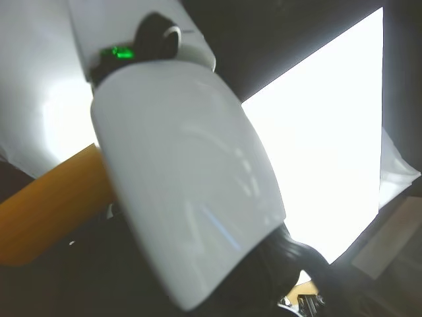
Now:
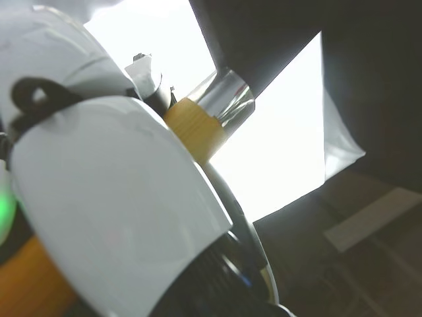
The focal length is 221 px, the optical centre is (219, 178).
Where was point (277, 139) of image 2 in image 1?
[340, 176]
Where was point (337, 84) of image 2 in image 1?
[392, 109]
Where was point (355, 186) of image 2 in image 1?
hidden
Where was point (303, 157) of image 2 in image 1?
[362, 190]
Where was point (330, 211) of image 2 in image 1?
hidden
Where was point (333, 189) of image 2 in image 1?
hidden
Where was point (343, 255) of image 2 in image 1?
[378, 281]
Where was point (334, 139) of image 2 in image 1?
[389, 164]
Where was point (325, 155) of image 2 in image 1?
[380, 183]
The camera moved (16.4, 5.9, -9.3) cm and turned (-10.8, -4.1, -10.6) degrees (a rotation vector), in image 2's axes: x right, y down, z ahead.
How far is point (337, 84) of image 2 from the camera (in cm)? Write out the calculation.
Match in image 1: (392, 109)
Lens distortion: too large to triangulate
Depth by eye ≈ 50.0 cm
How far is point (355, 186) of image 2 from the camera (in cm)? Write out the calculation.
Match in image 1: hidden, so can't triangulate
Depth by eye ≈ 185.7 cm
